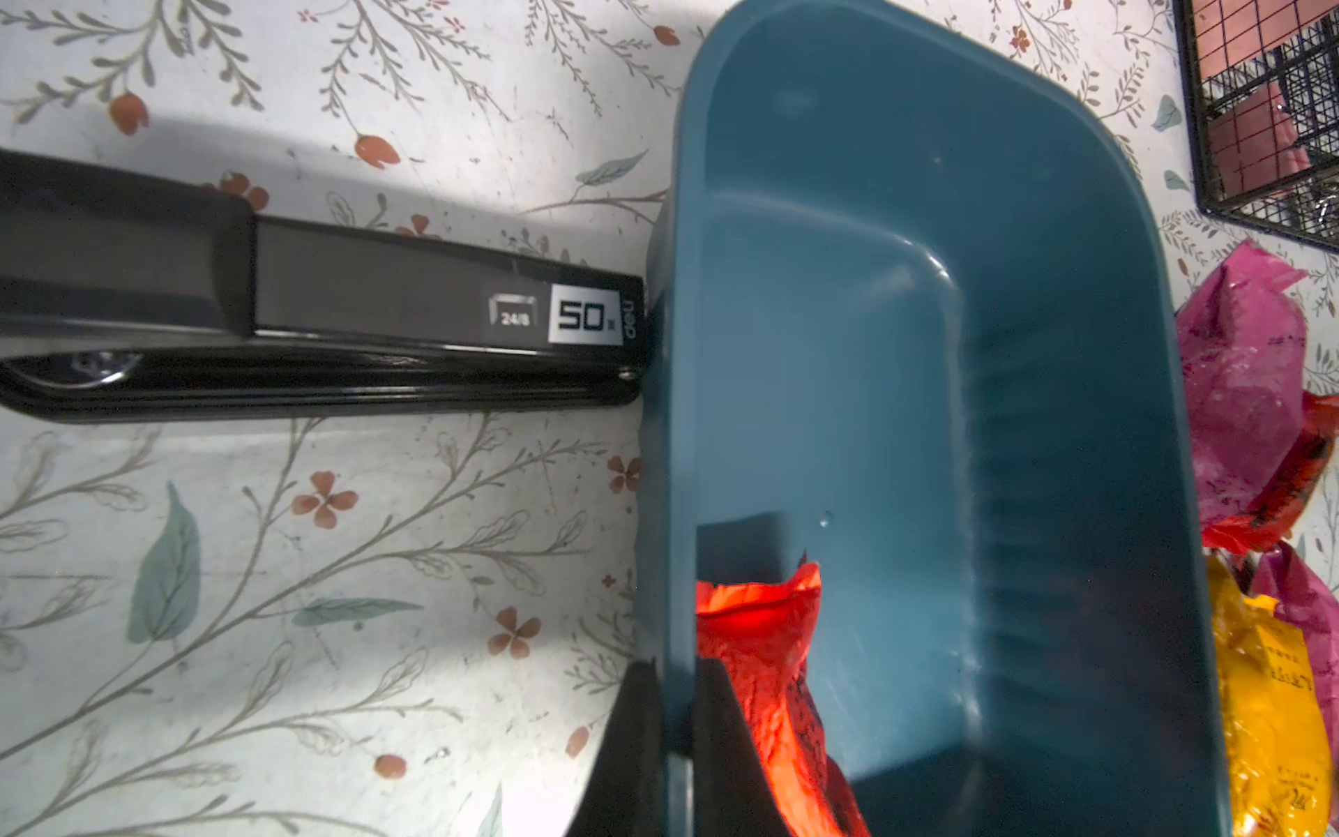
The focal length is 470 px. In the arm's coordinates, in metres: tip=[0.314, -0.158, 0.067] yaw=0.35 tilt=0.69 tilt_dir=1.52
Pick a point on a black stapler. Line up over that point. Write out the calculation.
Black stapler: at (326, 312)
Going straight down, the gripper lands at: (614, 620)
Error right in the image ≈ -0.067 m
Error up in the image ≈ 0.069 m
Image right, in the arm's axes = (cos(yaw), sin(yaw)) = (cos(0.35), sin(0.35)) = (0.939, 0.343)
Image up, in the arm's axes = (-sin(yaw), cos(yaw)) = (-0.343, 0.939)
Move = error right * image right + error up * image up = -0.067 * (0.939, 0.343) + 0.069 * (-0.343, 0.939) = (-0.087, 0.042) m
New position = tip + move = (0.314, -0.158) + (-0.087, 0.042) = (0.227, -0.116) m
Length of the move = sqrt((-0.087)^2 + 0.042^2) = 0.097 m
Lined up before the move (within 0.02 m)? 0.097 >= 0.02, so no
